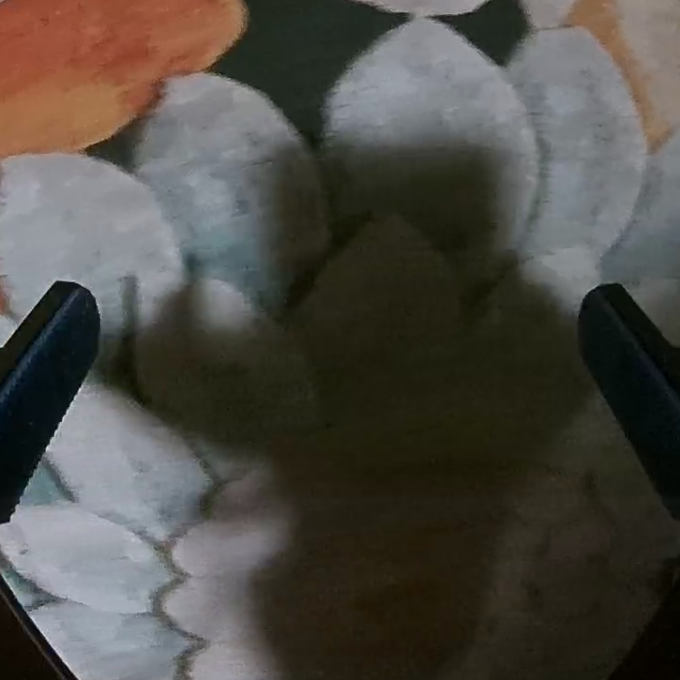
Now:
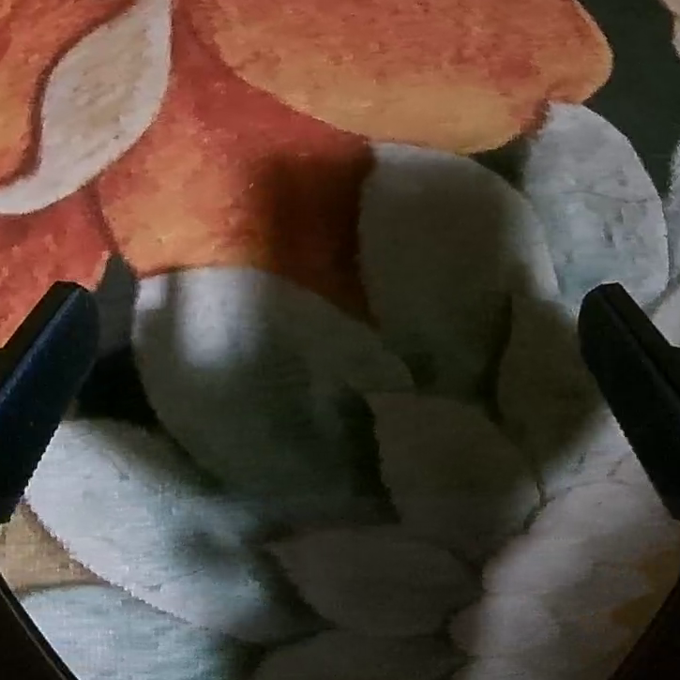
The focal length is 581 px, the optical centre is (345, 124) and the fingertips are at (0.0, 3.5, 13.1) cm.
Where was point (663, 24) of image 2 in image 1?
out of view
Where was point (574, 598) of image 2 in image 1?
[301, 586]
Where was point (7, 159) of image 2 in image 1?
out of view
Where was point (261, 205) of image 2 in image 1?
out of view
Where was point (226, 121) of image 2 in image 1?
out of view
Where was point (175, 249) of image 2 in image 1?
out of view
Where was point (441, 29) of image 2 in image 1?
[58, 38]
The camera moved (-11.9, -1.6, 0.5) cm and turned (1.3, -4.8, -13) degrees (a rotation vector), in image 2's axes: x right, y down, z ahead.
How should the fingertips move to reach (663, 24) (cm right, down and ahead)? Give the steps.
In image 1: out of view, so can't triangulate
Depth ≈ 23.0 cm
Right of the camera ≈ 14.3 cm
Down from the camera ≈ -4.5 cm
From the fingertips = (right, down, depth) − fingertips = (14.3, -4.5, 23.0) − (0.0, 3.5, 13.1) = (14.3, -8.0, 9.9) cm
Between the fingers? no
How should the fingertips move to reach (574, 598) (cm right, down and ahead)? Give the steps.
In image 1: (301, 586)
Lens distortion: too large to triangulate
Depth ≈ 14.1 cm
Right of the camera ≈ 8.1 cm
Down from the camera ≈ 16.7 cm
From the fingertips = (right, down, depth) − fingertips = (8.1, 16.7, 14.1) − (0.0, 3.5, 13.1) = (8.1, 13.2, 1.0) cm
Between the fingers? no
